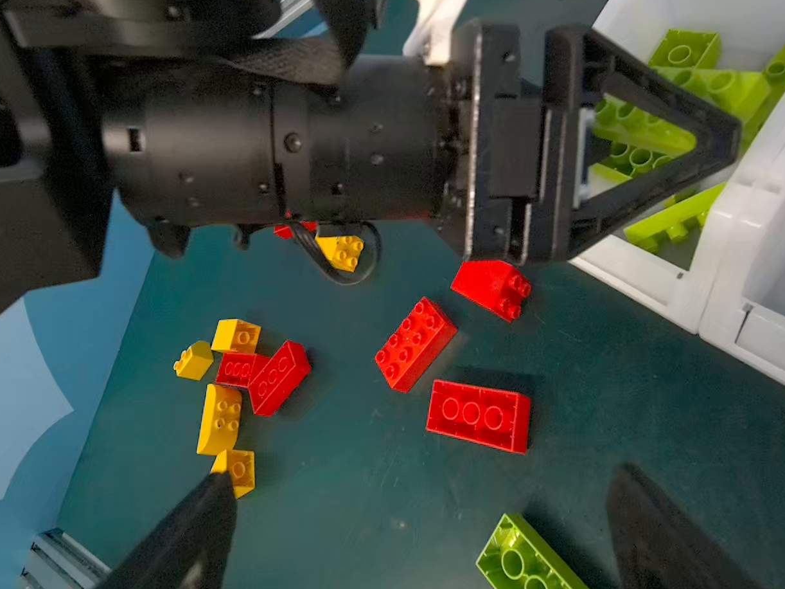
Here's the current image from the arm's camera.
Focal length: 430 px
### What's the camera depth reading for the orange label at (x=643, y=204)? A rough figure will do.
not found

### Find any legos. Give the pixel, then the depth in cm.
(x=478, y=415), 29 centimetres

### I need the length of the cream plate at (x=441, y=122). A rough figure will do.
not visible

